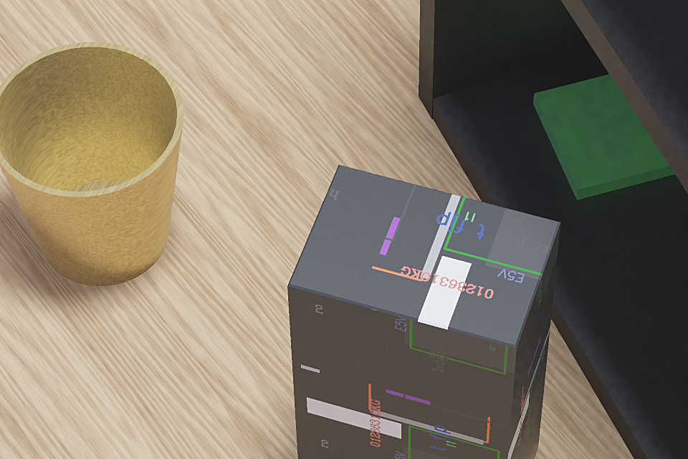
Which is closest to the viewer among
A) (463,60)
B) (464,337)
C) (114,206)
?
(464,337)

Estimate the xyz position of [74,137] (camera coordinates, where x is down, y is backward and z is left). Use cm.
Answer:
(-4.4, -114.9, 12.9)

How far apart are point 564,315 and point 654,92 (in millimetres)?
213

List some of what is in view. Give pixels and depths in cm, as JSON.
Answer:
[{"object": "cup", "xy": [92, 145], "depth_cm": 115.5}]

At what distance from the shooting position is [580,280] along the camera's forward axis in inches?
44.10

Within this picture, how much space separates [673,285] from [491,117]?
12.9 cm

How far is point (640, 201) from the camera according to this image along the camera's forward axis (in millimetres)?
1146

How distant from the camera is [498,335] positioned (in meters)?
0.913

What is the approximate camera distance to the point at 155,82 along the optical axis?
3.641 ft

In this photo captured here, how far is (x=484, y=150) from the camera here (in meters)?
1.165

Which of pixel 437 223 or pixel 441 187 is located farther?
pixel 441 187

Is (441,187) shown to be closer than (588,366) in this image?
No

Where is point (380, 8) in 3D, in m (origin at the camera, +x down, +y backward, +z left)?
(-0.114, -1.240, -0.019)

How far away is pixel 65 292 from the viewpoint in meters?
1.140

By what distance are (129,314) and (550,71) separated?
244 mm

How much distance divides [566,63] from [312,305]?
311 mm

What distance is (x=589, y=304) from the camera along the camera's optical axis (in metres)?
1.112

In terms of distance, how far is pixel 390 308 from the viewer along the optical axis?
92.0 centimetres
